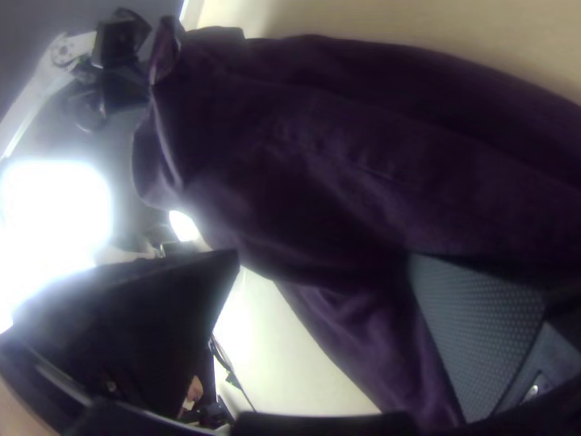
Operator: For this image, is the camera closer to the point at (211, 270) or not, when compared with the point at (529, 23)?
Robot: nope
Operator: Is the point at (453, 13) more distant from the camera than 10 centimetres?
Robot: nope
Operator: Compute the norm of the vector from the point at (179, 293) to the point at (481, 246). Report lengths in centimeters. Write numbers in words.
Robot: nine centimetres
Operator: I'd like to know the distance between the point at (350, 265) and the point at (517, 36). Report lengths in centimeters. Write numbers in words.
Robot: ten centimetres
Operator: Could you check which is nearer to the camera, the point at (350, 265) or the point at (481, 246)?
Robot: the point at (481, 246)
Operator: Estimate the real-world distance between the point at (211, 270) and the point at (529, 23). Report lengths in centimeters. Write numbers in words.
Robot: thirteen centimetres
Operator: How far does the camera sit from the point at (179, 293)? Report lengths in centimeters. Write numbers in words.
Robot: eight centimetres
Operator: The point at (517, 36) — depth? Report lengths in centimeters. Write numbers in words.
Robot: four centimetres
